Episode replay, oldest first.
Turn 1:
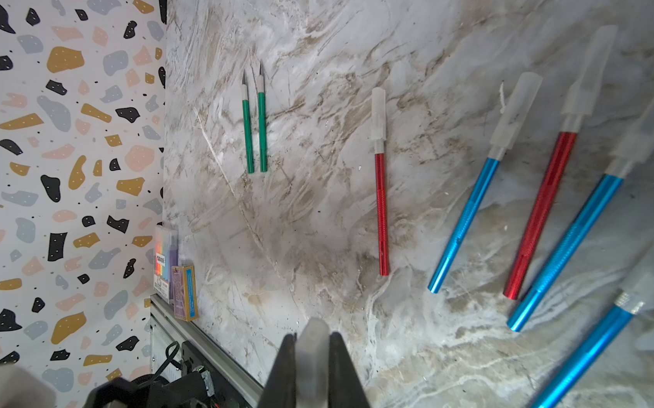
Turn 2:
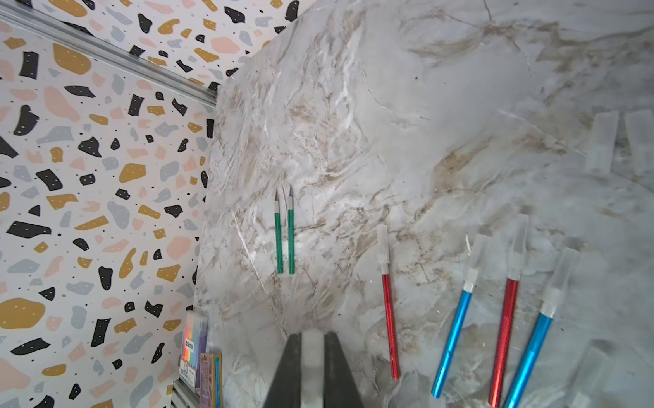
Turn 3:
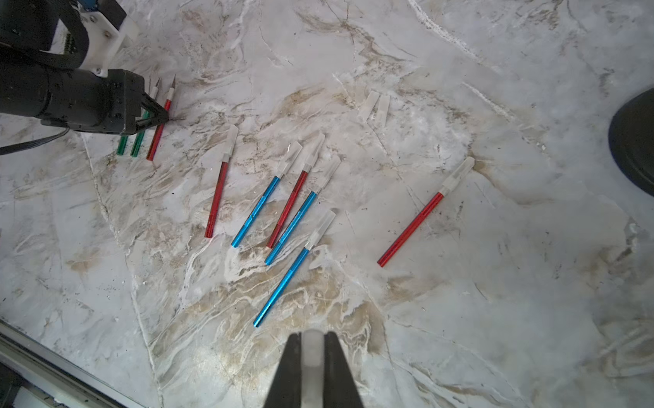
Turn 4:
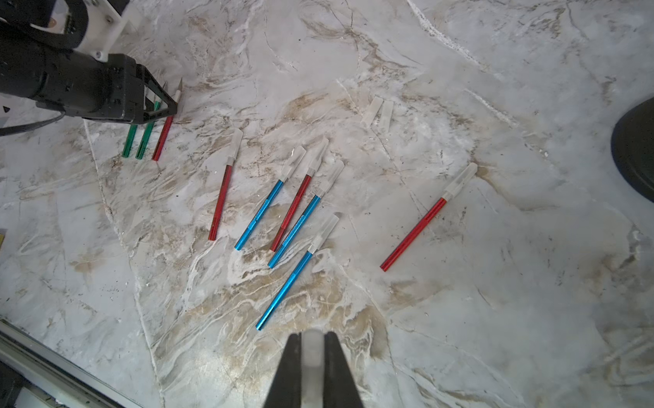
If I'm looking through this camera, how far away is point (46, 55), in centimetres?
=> About 21.8 centimeters
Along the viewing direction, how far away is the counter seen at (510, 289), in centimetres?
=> About 25.3 centimeters
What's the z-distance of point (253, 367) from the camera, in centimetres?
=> About 27.3 centimeters
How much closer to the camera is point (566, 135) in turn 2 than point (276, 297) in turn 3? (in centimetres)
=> 7.0 centimeters
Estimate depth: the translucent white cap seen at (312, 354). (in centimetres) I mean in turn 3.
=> About 8.3 centimeters
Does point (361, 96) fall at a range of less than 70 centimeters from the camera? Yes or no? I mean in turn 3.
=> Yes
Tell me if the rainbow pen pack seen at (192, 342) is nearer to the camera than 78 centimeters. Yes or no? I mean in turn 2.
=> Yes
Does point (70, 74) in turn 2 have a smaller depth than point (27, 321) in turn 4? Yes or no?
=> No
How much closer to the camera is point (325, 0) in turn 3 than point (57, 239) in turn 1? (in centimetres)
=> 10.0 centimeters
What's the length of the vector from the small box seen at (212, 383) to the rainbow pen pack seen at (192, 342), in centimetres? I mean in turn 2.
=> About 11.8 centimeters
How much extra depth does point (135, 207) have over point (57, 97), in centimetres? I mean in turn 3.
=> About 11.9 centimeters
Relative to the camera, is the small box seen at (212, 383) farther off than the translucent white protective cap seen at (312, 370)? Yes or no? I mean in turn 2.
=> Yes
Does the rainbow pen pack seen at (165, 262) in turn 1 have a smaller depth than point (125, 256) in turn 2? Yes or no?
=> Yes
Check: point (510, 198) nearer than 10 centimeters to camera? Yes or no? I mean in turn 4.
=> No
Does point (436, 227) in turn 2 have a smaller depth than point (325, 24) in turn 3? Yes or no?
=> Yes
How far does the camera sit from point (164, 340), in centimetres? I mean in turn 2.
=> About 63.9 centimeters
